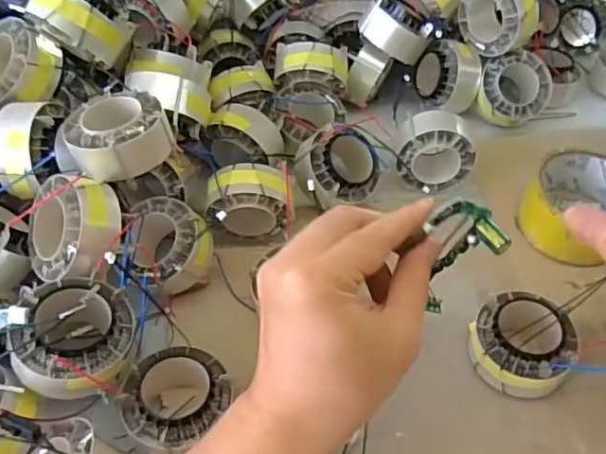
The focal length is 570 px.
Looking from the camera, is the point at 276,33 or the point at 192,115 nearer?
the point at 192,115

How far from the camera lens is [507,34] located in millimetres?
490

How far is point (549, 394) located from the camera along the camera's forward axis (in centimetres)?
37.2

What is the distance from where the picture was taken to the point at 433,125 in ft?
1.54

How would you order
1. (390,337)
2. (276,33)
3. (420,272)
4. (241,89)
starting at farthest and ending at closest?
1. (276,33)
2. (241,89)
3. (420,272)
4. (390,337)

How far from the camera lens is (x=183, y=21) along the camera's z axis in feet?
1.64

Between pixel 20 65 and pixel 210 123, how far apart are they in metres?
0.14

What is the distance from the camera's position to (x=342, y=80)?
50.8 cm

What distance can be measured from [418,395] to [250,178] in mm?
191

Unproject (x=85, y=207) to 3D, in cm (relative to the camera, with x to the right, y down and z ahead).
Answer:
(-13.1, -1.2, 35.0)

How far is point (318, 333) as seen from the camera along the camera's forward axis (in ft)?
0.85

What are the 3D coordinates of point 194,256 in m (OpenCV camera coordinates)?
(-0.076, 0.021, 0.407)

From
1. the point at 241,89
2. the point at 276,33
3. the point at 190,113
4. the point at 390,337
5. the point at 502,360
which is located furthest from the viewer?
the point at 276,33

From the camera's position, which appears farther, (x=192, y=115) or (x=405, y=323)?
(x=192, y=115)

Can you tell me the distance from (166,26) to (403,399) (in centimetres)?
34.8

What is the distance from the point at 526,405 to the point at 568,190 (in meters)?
0.20

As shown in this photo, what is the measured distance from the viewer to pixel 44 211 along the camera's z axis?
1.195ft

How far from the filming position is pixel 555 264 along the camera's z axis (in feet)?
1.44

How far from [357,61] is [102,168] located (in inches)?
10.44

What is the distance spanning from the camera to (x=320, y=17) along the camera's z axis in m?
0.58

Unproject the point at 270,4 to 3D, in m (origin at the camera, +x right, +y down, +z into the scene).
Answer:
(-0.030, -0.209, 0.538)

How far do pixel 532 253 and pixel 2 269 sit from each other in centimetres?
38.2
